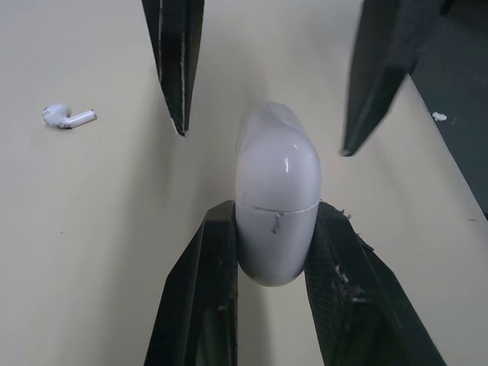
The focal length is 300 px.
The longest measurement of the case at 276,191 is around 4.9 centimetres.
